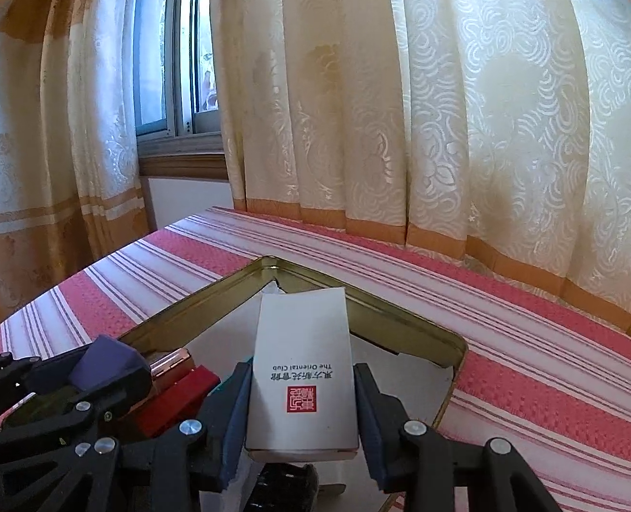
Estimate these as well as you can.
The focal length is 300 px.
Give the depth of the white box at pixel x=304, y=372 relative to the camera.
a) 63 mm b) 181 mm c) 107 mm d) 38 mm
c) 107 mm
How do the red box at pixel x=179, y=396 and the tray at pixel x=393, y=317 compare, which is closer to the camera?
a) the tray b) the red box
b) the red box
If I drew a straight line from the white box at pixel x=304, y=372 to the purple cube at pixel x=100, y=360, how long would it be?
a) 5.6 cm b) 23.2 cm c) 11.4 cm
c) 11.4 cm
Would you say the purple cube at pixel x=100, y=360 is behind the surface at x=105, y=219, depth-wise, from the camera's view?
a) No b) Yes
a) No
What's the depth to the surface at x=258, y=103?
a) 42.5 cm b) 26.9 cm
a) 42.5 cm
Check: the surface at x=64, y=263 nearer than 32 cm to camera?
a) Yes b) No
b) No
